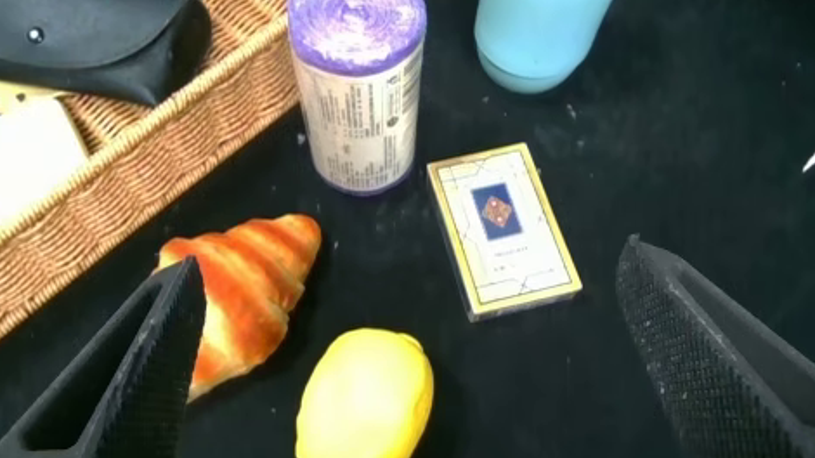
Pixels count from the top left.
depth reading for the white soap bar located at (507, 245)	31.5 centimeters
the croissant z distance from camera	29.1 centimeters
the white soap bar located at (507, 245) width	6.3 centimeters
